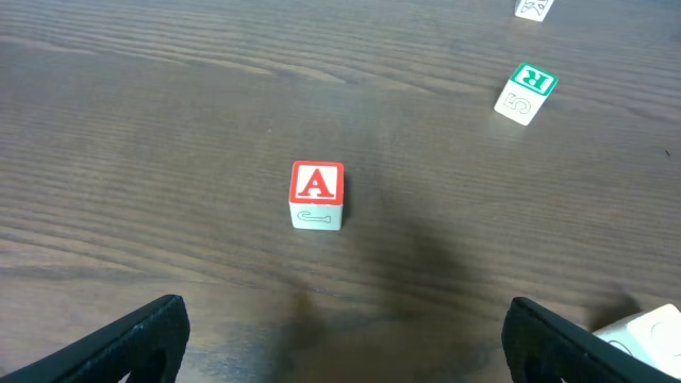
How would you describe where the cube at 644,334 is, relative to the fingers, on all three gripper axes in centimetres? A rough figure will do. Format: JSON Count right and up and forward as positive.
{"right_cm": 14, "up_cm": -6, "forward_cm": 4}
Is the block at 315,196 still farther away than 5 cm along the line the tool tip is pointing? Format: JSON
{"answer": true}
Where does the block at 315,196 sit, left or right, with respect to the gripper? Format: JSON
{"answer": "left"}
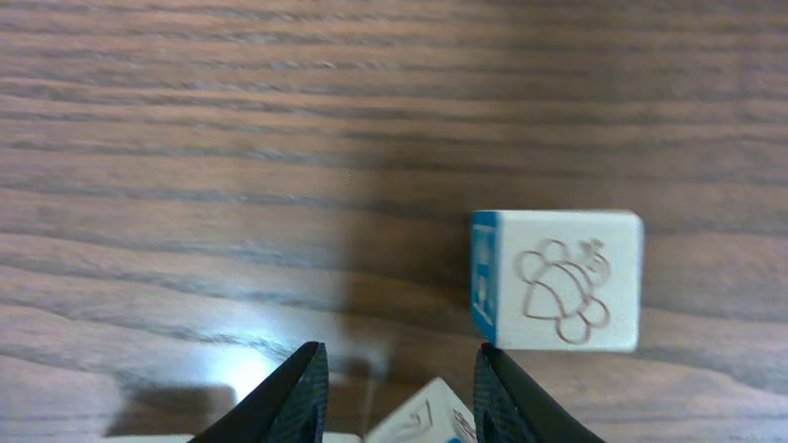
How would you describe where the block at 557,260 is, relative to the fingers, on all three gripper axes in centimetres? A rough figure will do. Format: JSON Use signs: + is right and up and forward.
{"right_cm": 3, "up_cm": 3, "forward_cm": 0}
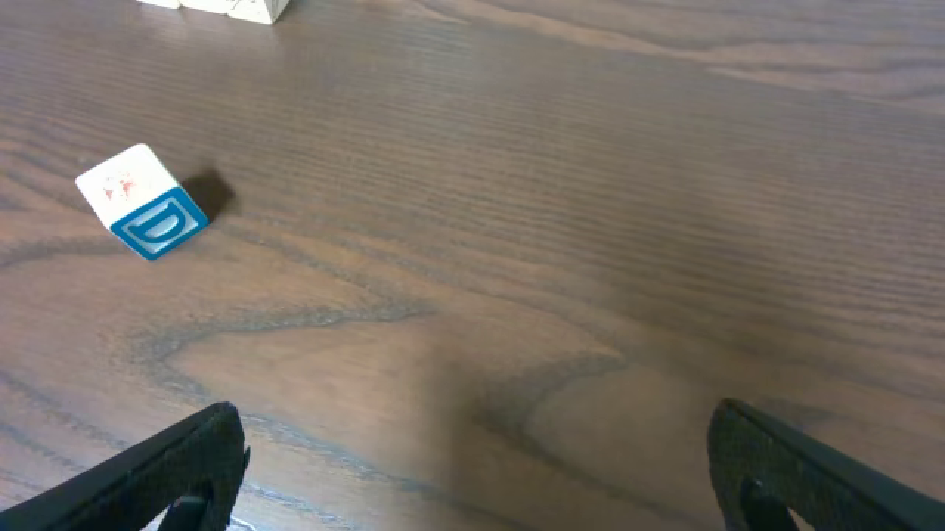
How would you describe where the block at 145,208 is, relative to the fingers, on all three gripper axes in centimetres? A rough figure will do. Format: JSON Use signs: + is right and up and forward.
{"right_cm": -13, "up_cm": 1, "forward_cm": 10}
